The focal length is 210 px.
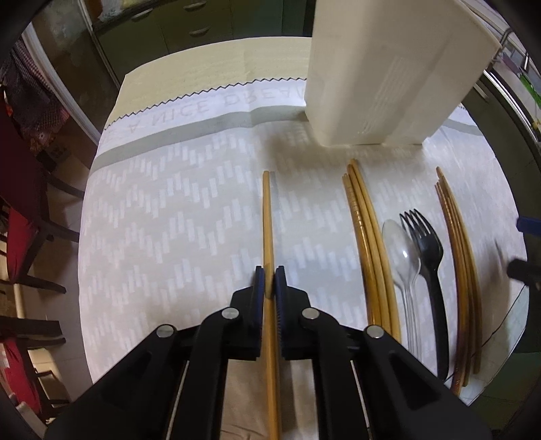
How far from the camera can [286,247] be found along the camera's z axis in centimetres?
13.3

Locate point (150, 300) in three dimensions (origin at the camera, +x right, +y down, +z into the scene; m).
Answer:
(-0.082, 0.053, 0.121)

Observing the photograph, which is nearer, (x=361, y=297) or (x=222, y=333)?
(x=222, y=333)

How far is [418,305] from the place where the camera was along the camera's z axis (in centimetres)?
11.9

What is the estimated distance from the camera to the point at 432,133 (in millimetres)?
146

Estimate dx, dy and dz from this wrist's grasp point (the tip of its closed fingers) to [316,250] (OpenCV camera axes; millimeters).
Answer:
(32, -17, 2)

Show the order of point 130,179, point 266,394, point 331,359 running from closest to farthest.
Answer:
point 331,359
point 266,394
point 130,179

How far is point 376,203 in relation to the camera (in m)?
0.14

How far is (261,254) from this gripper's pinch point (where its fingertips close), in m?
0.02

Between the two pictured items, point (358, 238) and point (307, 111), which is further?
point (307, 111)

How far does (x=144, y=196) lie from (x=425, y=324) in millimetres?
247

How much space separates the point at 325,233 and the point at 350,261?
0.03 metres

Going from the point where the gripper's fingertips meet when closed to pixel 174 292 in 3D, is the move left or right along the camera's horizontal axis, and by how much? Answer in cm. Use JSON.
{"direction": "left", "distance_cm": 6.2}

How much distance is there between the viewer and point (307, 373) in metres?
0.11

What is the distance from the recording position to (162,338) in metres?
0.06

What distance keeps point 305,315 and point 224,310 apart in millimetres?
33

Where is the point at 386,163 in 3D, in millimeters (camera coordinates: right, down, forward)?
(104, -52, 157)

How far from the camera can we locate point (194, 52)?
0.23 metres

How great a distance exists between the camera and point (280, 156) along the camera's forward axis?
15.6cm

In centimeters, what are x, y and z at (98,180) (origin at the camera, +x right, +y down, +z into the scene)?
(-16.8, -4.3, 15.2)

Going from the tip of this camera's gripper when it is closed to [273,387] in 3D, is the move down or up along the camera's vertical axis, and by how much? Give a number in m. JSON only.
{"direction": "down", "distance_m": 0.069}

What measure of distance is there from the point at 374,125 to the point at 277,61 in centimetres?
16.7

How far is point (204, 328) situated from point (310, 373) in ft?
0.28

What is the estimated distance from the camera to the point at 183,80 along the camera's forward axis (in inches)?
7.78

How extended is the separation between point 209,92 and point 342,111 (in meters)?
0.15

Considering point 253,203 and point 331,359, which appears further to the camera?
point 253,203

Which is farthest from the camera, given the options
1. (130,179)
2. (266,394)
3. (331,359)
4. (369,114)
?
(130,179)
